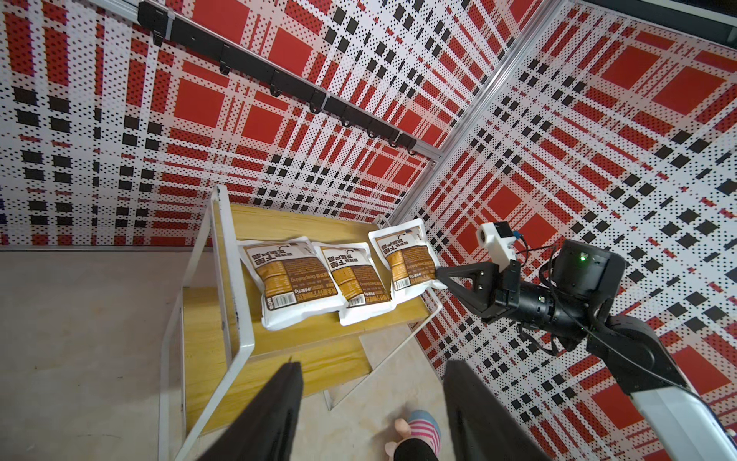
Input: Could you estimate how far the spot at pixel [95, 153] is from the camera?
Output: 452 mm or so.
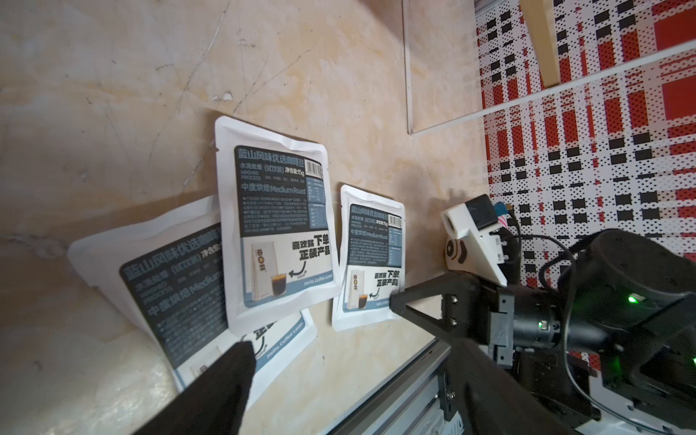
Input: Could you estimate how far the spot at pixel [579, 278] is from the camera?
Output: 212 mm or so.
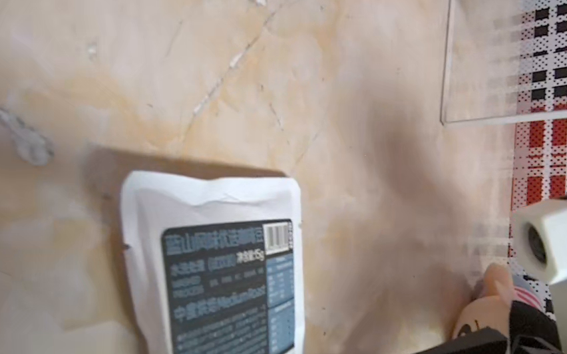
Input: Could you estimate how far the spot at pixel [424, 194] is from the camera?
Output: 367 mm or so.
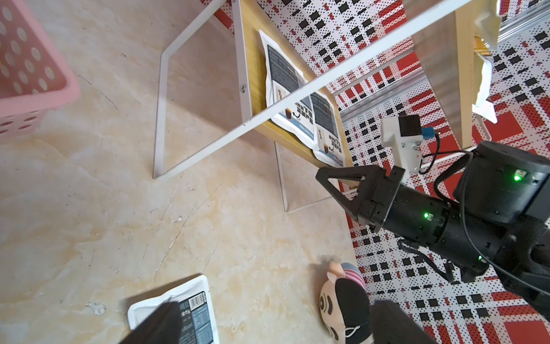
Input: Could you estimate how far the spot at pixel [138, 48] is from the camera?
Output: 353 mm or so.
